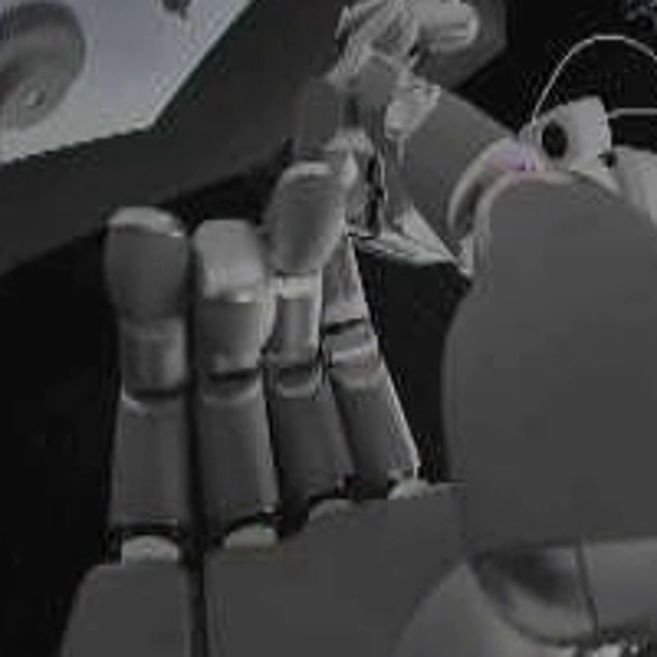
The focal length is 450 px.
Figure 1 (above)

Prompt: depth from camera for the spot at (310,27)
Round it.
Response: About 0.37 m.

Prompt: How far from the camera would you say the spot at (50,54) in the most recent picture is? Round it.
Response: About 0.16 m.

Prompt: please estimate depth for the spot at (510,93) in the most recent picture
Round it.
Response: About 2.47 m.

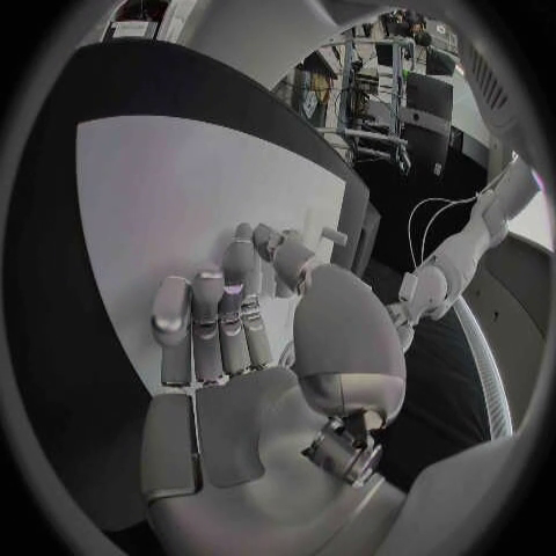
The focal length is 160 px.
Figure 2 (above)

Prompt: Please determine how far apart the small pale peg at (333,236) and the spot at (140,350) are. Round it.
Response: About 0.28 m.

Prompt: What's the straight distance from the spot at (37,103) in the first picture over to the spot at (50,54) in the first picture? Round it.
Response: About 0.02 m.

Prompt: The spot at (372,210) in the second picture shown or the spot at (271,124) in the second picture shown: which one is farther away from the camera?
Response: The spot at (372,210) in the second picture shown.

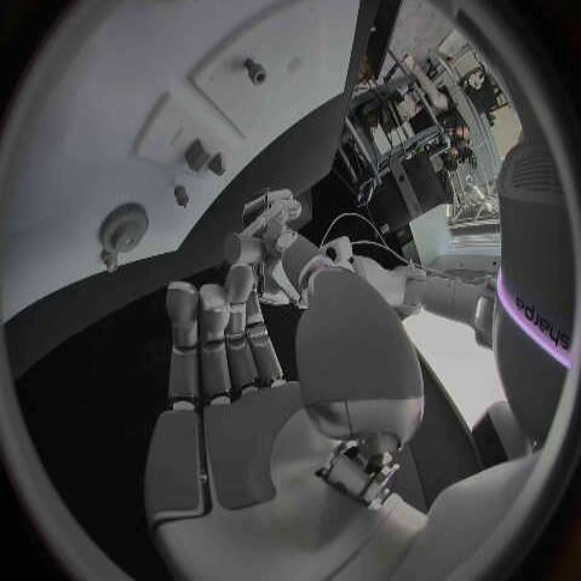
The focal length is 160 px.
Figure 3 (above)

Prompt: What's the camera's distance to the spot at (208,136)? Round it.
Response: About 0.13 m.

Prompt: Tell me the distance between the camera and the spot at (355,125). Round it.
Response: About 0.78 m.

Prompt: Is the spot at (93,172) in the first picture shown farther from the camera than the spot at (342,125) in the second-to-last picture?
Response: No.

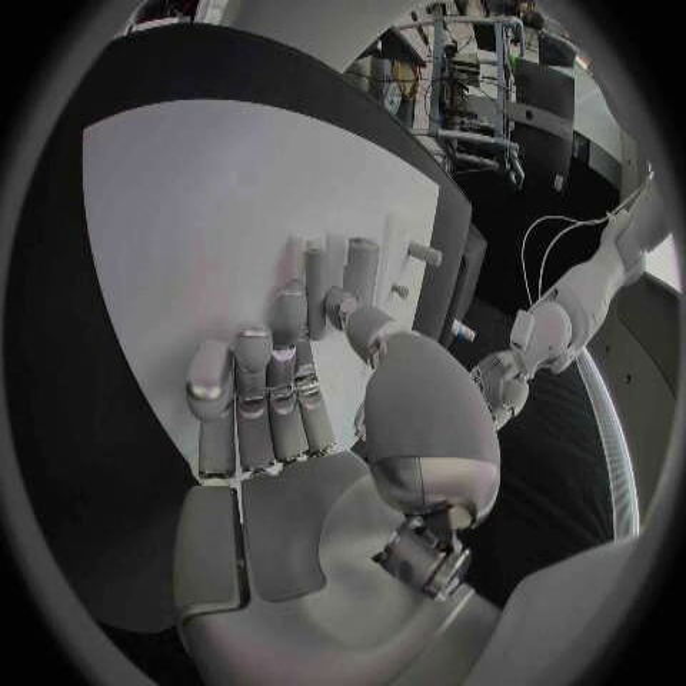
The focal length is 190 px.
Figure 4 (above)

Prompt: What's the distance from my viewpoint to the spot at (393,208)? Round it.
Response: About 0.19 m.

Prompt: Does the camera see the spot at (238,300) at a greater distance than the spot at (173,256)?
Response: Yes.

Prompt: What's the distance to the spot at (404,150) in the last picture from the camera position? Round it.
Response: About 0.17 m.

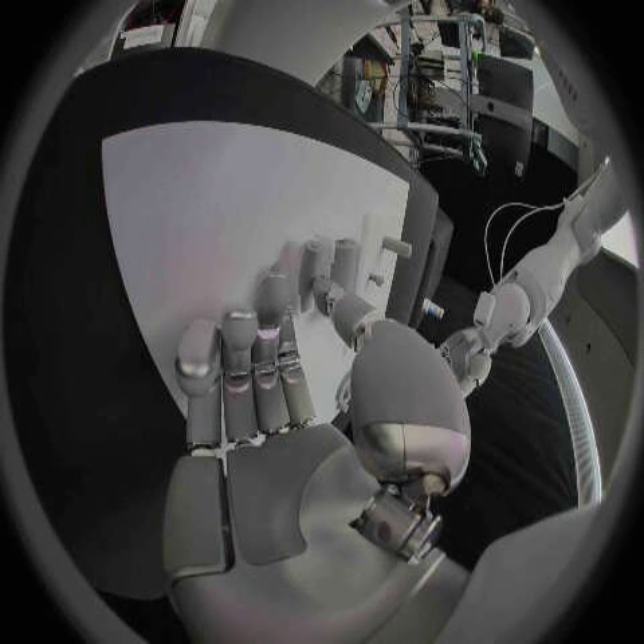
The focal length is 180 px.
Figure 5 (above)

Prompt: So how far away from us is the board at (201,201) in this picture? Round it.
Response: About 0.08 m.

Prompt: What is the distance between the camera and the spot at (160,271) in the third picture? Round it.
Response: About 0.31 m.

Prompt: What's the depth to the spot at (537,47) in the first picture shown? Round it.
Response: About 2.30 m.

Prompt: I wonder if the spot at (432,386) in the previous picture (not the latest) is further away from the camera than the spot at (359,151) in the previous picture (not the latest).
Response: No.

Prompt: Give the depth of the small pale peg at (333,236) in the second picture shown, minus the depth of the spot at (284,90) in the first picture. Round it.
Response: -0.23 m.

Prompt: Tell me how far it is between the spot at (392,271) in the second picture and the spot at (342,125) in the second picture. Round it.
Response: About 2.33 m.

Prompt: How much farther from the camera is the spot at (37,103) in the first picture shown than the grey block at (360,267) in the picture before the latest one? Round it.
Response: 0.03 m.

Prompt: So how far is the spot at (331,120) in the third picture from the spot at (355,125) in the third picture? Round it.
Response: About 0.87 m.

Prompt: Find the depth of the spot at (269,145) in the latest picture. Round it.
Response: About 0.10 m.

